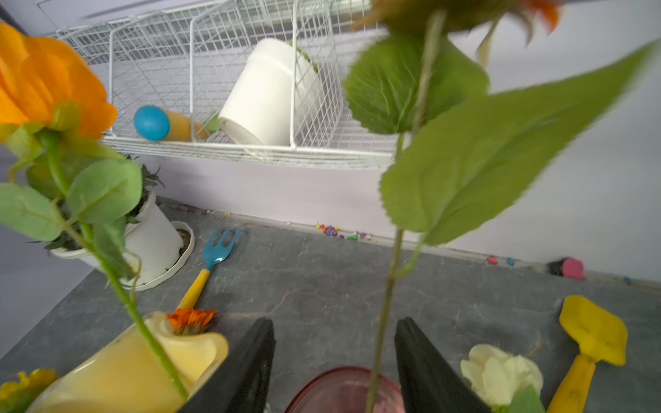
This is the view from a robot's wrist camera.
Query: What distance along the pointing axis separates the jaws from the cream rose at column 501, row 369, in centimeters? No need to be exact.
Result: 11 cm
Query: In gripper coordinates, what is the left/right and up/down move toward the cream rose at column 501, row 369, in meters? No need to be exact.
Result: right by 0.21 m and down by 0.22 m
